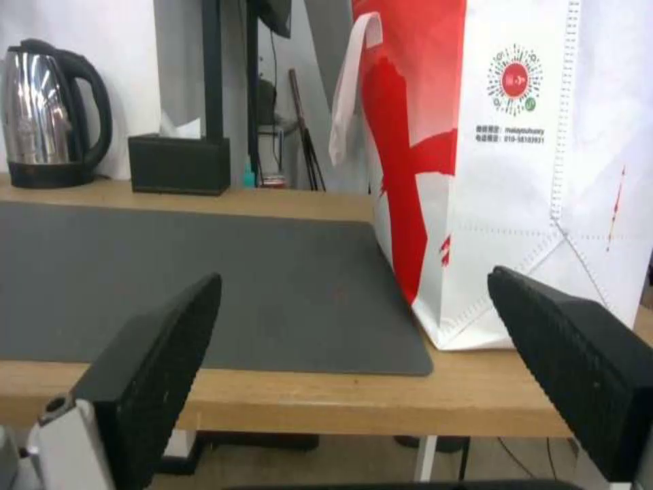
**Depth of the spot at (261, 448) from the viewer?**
126.7 centimetres

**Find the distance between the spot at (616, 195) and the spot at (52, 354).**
49.2 centimetres

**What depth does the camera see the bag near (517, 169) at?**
28.2 centimetres

